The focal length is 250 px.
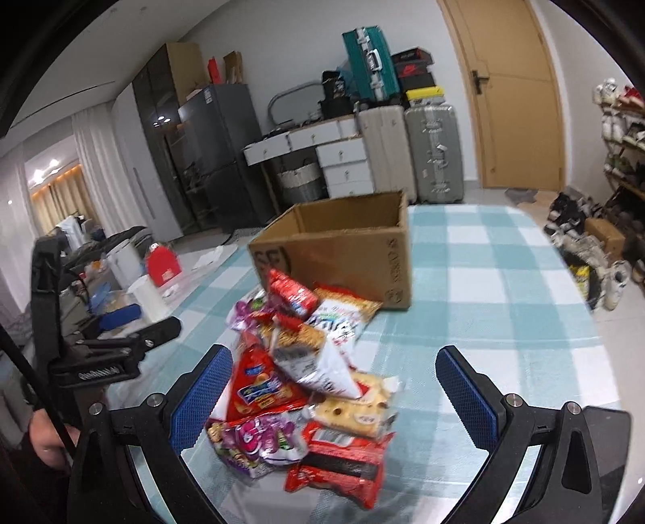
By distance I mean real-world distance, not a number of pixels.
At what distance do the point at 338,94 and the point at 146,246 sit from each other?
1.957 metres

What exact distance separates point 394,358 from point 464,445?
0.134m

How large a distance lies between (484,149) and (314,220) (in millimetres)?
2279

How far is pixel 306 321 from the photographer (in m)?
0.272

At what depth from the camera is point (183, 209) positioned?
8.919ft

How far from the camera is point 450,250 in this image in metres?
0.423

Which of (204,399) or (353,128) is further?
(353,128)

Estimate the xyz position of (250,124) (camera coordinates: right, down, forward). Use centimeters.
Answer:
(-83.9, -157.0, 208.5)

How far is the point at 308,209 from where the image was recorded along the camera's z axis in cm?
45.7

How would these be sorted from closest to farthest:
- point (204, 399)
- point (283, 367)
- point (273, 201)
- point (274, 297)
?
1. point (204, 399)
2. point (283, 367)
3. point (274, 297)
4. point (273, 201)

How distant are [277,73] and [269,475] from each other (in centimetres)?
280.6

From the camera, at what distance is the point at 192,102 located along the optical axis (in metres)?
1.715

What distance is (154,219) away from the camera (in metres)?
2.898

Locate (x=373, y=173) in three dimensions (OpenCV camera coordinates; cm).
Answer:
(33.5, -84.6, 186.6)

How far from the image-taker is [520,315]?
0.850 ft

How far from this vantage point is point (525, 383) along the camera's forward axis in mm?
185

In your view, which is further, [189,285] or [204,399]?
[189,285]

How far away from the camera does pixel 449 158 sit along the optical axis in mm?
1554

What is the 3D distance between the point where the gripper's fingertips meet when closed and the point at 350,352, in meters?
0.146

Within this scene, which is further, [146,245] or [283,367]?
[146,245]

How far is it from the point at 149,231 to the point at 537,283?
2400 millimetres

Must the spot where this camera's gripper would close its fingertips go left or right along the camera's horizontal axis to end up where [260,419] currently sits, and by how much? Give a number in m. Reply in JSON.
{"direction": "left", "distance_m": 0.066}

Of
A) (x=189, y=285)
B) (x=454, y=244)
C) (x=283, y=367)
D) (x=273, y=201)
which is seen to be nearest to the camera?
(x=283, y=367)

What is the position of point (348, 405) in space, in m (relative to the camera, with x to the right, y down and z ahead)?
(0.015, 0.122, 0.214)

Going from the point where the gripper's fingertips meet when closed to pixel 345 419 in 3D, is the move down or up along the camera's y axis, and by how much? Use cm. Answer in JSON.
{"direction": "down", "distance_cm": 9.4}

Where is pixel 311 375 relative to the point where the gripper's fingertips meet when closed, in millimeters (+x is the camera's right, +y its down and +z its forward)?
(-19, 48, 72)

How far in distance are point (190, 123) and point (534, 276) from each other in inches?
114.42
